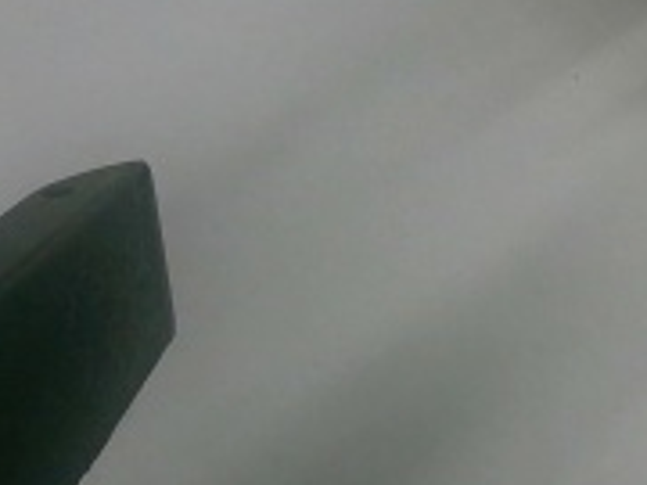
So how far away from us is pixel (19, 282) in this picture?
A) 43 millimetres B) 74 millimetres C) 25 millimetres D) 15 millimetres
Answer: B
Estimate depth: pixel (400, 314).
A) 270 millimetres B) 167 millimetres C) 437 millimetres
Answer: B
So how far away from us is pixel (519, 386) in this picture?
A) 162 millimetres B) 42 millimetres C) 66 millimetres D) 103 millimetres
Answer: A
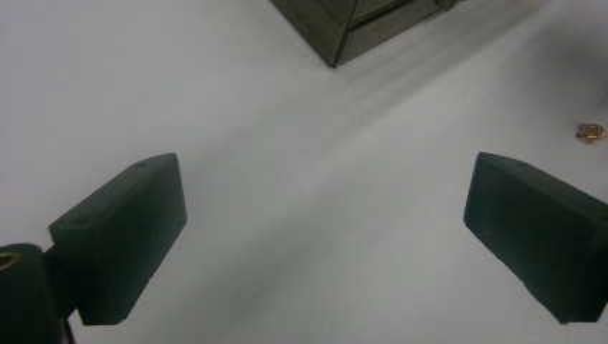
So how far away from us is pixel (255, 139) in this picture?
A) 63 millimetres B) 320 millimetres C) 186 millimetres D) 108 millimetres
Answer: C
Estimate depth: pixel (250, 244).
A) 846 millimetres B) 488 millimetres C) 281 millimetres D) 162 millimetres
Answer: D
So how far away from us is pixel (222, 238) in this picture?
A) 112 millimetres B) 161 millimetres
Answer: B
